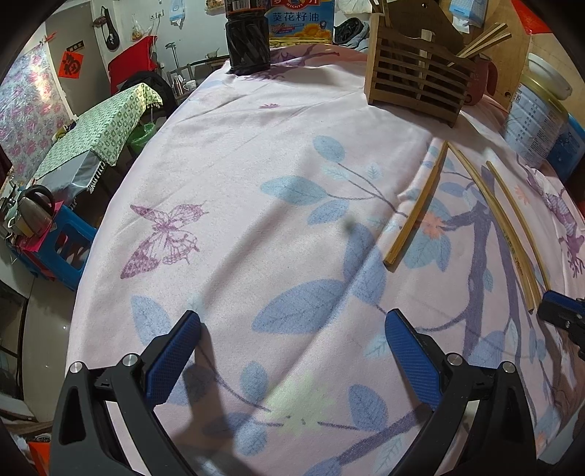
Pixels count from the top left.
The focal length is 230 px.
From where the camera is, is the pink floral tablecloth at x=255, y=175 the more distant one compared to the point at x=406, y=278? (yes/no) Yes.
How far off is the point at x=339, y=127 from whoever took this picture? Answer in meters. The point at x=339, y=127 sits 0.209 meters from the camera.
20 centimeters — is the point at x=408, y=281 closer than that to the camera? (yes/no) Yes.
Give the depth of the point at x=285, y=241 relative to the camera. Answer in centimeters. The range from the camera to the point at x=285, y=241 is 13.8 centimeters.
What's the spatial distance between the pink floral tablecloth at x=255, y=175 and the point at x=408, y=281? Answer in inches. The direct distance between the pink floral tablecloth at x=255, y=175 and the point at x=408, y=281 works out to 5.2 inches.
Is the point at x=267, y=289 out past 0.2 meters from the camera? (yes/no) No.
